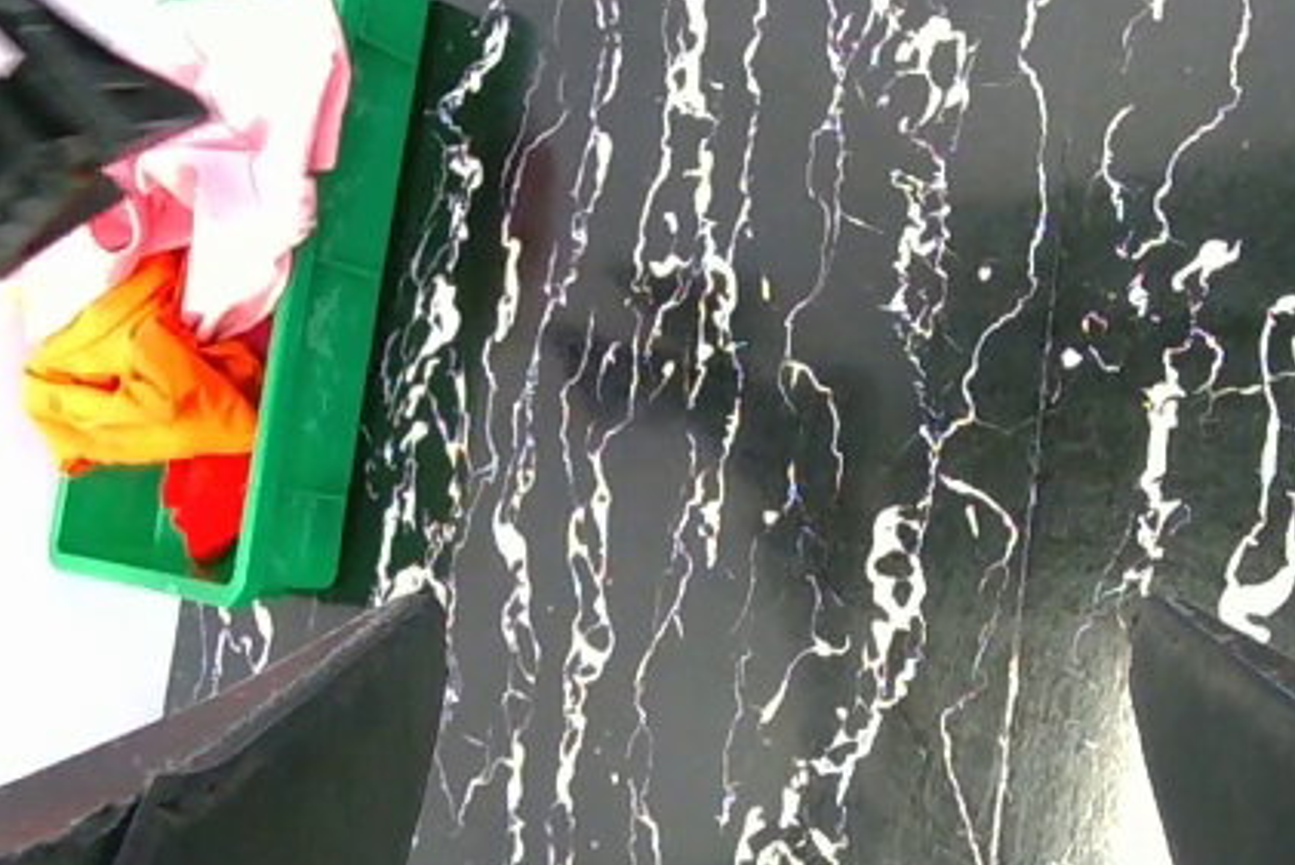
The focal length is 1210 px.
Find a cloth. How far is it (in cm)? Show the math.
Pixel: (124, 389)
Opposite edges: (84, 313), (190, 453)
Size in the image = √((190 - 84)² + (453 - 313)²) = 176 px
True size ≈ 9.3 cm
Distance = focal length · true size / size in the image = 1210 · 9.3 / 176 = 63.9 cm
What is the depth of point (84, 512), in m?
0.73
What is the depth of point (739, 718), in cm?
47.1
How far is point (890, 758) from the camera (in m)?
0.43
